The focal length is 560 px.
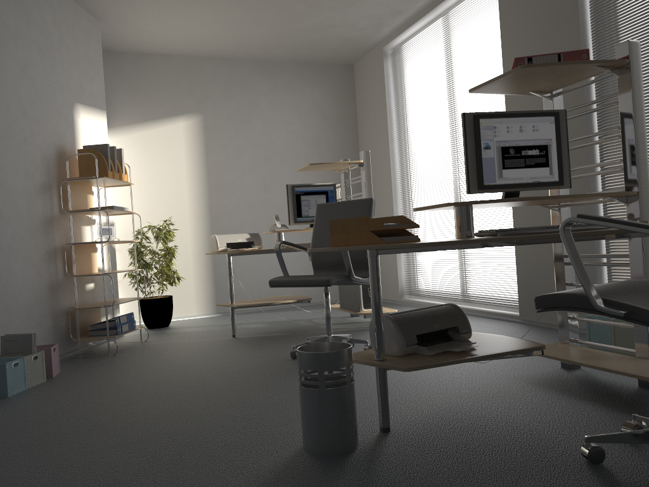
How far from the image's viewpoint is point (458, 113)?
17.4 feet

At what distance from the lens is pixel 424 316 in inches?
92.4

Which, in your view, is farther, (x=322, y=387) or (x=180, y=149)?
(x=180, y=149)

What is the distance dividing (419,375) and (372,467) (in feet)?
4.10

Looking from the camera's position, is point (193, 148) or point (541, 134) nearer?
point (541, 134)

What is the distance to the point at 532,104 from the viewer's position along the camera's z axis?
14.0 ft

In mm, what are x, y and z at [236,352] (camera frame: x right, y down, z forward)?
(-636, 792, 4074)

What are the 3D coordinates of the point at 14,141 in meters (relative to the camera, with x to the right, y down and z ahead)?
(-2.17, -0.71, 3.94)

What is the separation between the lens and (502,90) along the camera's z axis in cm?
284

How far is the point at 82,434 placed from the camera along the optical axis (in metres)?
2.43

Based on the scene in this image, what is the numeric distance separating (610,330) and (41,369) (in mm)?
3474

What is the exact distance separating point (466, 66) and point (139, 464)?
4363 millimetres

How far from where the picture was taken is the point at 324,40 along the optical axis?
6.23 meters

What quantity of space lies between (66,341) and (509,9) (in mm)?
4360

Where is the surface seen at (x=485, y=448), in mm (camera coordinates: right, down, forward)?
(562, 715, 1959)

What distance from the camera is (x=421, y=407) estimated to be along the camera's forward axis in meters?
2.48

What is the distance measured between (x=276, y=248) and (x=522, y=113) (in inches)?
73.4

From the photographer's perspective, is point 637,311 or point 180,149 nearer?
point 637,311

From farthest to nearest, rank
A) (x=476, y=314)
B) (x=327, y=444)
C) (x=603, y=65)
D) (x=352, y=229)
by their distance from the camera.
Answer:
(x=476, y=314) > (x=603, y=65) > (x=352, y=229) > (x=327, y=444)

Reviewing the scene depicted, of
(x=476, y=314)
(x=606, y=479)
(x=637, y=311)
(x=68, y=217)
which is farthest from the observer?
(x=476, y=314)

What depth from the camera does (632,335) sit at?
10.4 ft

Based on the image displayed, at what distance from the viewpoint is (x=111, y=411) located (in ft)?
9.01

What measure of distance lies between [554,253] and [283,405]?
1624 millimetres
